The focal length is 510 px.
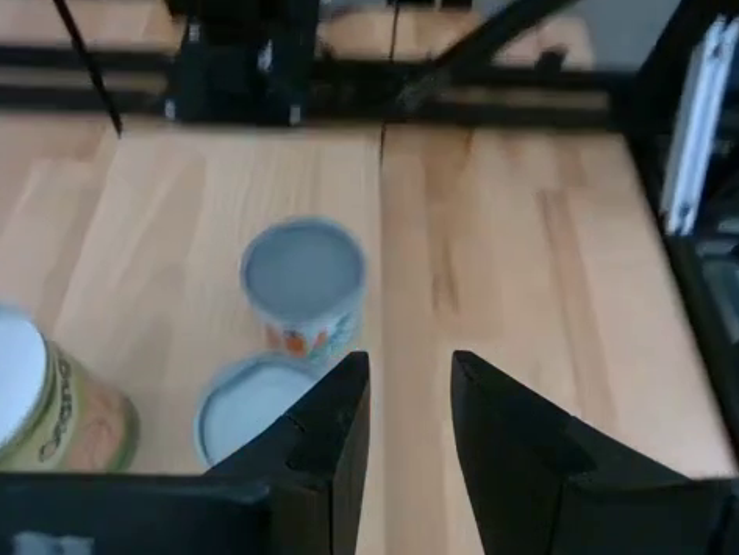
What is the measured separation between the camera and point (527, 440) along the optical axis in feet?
0.221

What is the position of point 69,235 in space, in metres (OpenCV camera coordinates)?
(-0.232, -0.033, 0.384)

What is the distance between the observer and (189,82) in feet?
1.435

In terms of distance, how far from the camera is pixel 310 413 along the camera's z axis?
7.4cm

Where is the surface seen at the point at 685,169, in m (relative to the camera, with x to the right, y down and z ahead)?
(0.252, -0.086, 0.406)

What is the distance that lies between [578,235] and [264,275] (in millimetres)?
270

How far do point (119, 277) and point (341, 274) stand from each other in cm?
15.1

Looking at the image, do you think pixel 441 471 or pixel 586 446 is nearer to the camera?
pixel 586 446

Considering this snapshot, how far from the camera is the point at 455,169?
440mm

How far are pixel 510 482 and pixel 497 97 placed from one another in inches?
18.13

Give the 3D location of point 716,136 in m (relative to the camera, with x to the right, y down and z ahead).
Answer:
(0.322, -0.131, 0.473)

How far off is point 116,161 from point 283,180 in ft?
0.403

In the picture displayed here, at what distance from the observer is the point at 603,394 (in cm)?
34.3

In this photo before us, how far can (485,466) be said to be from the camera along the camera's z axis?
83 mm

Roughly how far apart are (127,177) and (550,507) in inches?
14.47

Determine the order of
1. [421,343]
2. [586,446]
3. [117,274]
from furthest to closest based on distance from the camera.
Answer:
1. [421,343]
2. [117,274]
3. [586,446]

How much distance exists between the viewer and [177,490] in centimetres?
3.5

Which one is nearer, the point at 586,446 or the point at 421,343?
the point at 586,446

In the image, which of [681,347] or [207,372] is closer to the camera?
[207,372]

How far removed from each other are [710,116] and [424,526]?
0.368 metres

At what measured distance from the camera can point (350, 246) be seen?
272 millimetres

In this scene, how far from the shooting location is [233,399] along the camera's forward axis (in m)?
0.231

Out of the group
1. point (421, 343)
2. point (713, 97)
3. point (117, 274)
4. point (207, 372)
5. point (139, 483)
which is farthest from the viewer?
point (713, 97)
